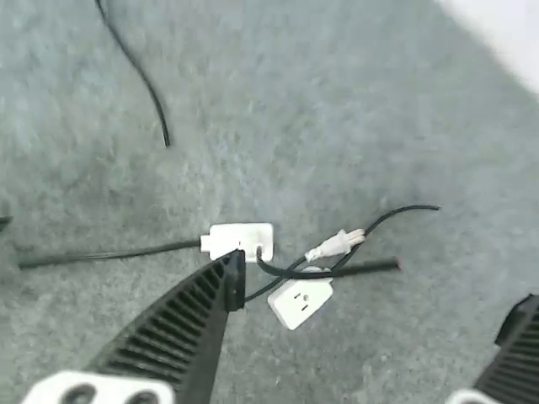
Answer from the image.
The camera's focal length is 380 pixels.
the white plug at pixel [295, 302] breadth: 3 cm
